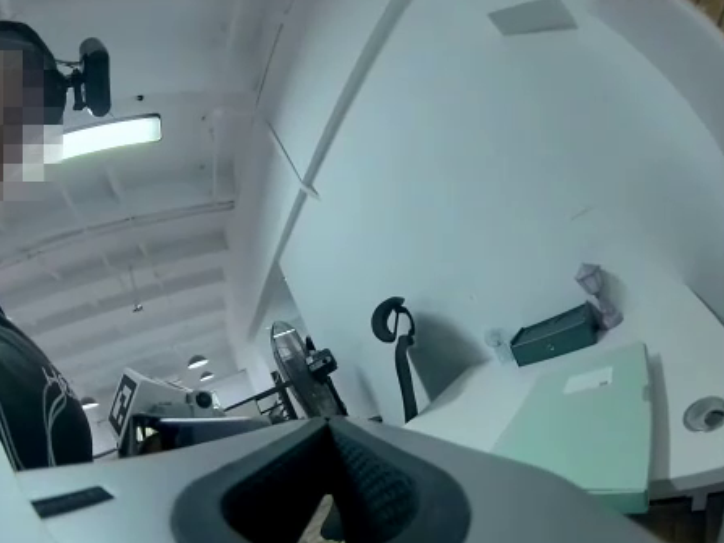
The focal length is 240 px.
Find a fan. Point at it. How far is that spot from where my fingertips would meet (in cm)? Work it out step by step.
Where the fingertips would meet: at (319, 407), depth: about 10.7 cm
Fan: at (306, 367), depth: about 144.5 cm
Ahead = object depth - fingertip depth = 144.5 - 10.7 = 133.8 cm
Right of the fingertips: about -16.0 cm
Down from the fingertips: about 39.8 cm
Total distance = sqrt(ahead^2 + right^2 + down^2) = sqrt(133.8^2 + (-16.0)^2 + 39.8^2) = 140.5 cm
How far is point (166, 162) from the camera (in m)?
2.106
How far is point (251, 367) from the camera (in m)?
4.798
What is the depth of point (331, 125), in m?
1.182
